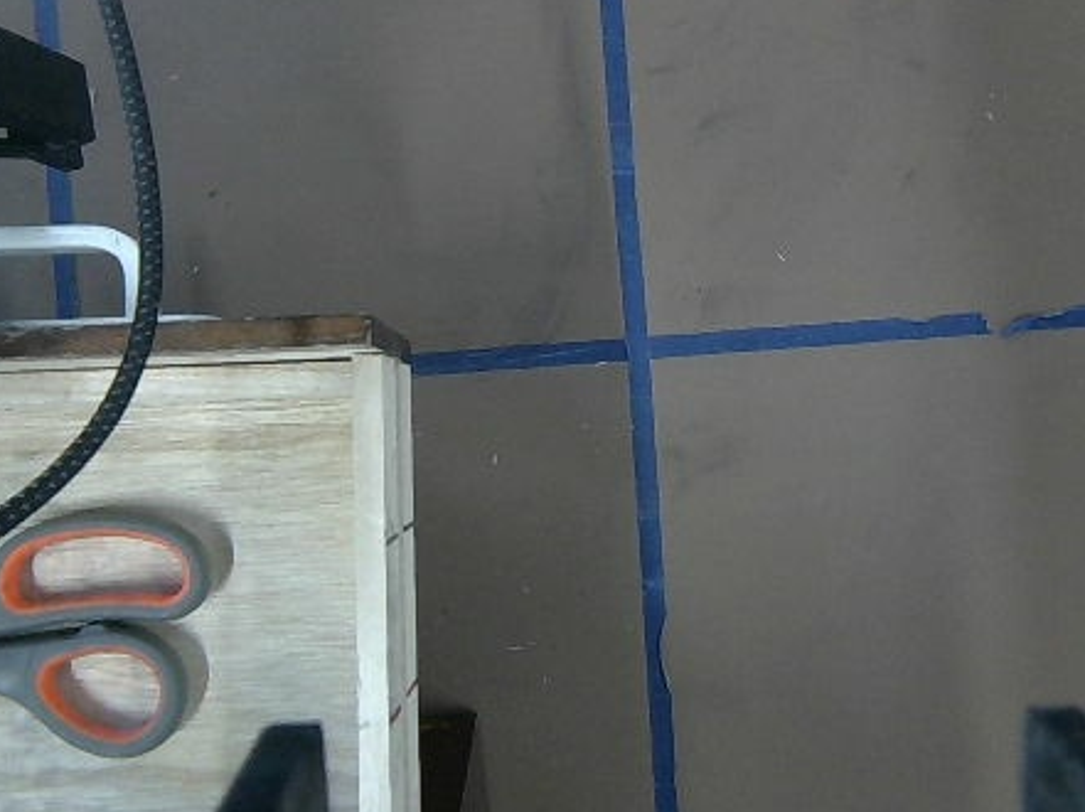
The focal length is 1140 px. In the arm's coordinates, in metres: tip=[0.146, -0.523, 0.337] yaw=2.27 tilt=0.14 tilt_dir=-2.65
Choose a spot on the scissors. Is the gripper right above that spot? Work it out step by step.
Scissors: pixel (65, 645)
Where the gripper would land: (595, 478)
Gap right in the image ≈ -0.177 m
Gap up in the image ≈ -0.037 m
Image right, in the arm's axes = (cos(yaw), sin(yaw)) = (cos(2.27), sin(2.27)) = (-0.644, 0.765)
Image up, in the arm's axes = (-sin(yaw), cos(yaw)) = (-0.765, -0.644)
Move = gap right * image right + gap up * image up = -0.177 * (-0.644, 0.765) + (-0.037) * (-0.765, -0.644) = (0.142, -0.112) m
Target = tip + move = (0.146, -0.523) + (0.142, -0.112) = (0.288, -0.635) m
Distance to move = sqrt(0.142^2 + (-0.112)^2) = 0.181 m
Lined up (within 0.02 m)? 0.181 >= 0.02, so no
